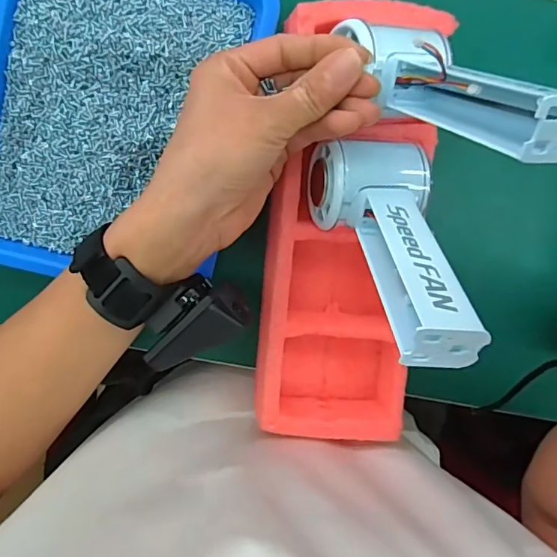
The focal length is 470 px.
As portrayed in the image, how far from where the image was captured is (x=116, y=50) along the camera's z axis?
0.277 metres

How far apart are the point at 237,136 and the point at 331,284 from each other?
0.149 meters

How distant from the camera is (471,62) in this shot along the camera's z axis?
0.370 meters

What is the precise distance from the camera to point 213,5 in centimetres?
28.2

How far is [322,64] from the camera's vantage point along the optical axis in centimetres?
23.6

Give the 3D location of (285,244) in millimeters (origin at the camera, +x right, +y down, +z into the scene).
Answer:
(3, -23, 303)

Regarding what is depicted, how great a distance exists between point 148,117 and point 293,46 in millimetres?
108

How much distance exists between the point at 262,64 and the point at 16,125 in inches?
6.58

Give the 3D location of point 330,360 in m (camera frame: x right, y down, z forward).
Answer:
(0.035, 0.057, 0.356)

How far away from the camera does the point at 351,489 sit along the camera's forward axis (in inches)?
11.24

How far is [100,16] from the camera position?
0.269m

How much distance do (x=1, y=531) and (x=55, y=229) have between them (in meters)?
0.174

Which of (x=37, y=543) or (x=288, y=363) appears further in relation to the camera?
(x=288, y=363)

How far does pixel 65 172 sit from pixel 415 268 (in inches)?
8.79

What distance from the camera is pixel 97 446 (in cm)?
27.8

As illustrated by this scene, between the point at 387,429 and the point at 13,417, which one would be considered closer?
the point at 13,417

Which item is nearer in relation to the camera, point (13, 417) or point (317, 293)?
point (13, 417)

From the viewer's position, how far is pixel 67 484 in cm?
24.7

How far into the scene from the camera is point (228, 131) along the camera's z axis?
0.224 m

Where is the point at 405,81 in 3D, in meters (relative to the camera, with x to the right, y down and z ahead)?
(0.068, -0.109, 0.262)

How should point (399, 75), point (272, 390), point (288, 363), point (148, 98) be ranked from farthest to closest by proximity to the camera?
point (288, 363) > point (272, 390) > point (148, 98) > point (399, 75)

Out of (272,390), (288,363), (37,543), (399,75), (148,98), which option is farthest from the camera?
(288,363)

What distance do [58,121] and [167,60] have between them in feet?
0.271
